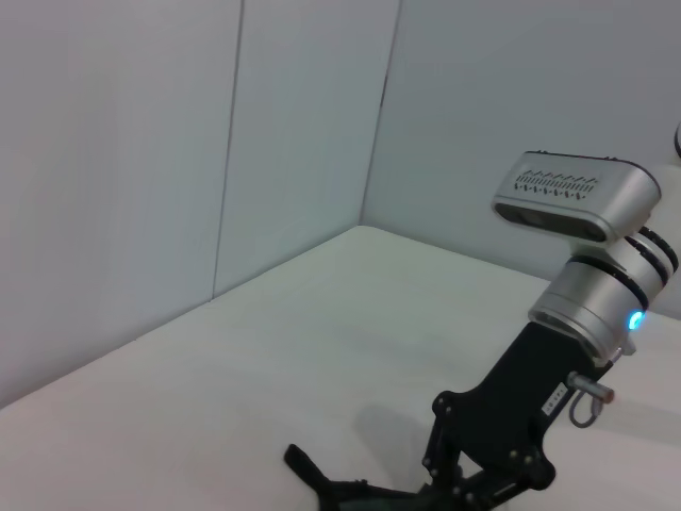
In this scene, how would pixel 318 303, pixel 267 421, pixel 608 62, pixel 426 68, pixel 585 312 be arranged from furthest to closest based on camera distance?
pixel 426 68 > pixel 608 62 > pixel 318 303 > pixel 267 421 > pixel 585 312

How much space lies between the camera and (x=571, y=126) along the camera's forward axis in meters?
0.849

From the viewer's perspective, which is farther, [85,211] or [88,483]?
[85,211]

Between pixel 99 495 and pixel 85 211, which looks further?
pixel 85 211

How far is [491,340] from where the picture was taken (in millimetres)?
716

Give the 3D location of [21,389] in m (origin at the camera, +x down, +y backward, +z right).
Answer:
(0.100, -0.499, -0.237)

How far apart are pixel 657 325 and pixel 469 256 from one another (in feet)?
0.856

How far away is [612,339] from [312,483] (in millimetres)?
222

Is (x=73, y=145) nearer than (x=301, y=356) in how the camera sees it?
Yes

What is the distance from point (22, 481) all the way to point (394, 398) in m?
0.298

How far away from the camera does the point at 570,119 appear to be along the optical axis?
2.780 feet

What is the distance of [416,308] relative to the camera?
2.495 feet

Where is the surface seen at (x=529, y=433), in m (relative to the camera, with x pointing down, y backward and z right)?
(0.101, -0.377, 0.113)

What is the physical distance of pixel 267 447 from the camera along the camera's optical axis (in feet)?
1.599

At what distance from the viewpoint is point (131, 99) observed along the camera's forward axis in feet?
1.636

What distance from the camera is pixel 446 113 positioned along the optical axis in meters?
0.916

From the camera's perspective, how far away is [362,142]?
3.046 feet

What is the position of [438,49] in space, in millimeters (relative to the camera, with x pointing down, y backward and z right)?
(-288, -898, 145)

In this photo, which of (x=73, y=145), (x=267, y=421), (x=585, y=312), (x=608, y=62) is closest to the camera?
(x=585, y=312)

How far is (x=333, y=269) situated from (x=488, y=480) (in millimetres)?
468

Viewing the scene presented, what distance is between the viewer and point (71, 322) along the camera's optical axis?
1.714 feet

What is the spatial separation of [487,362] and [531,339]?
270mm

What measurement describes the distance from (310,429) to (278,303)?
0.215m
